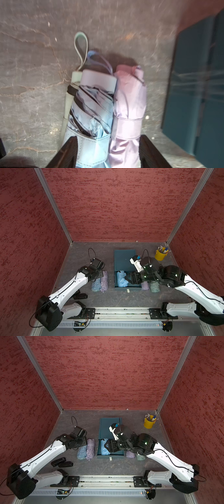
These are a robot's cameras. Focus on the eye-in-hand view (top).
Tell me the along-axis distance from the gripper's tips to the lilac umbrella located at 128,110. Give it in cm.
6.4 centimeters ahead.
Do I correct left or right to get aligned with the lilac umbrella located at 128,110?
Looks like right.
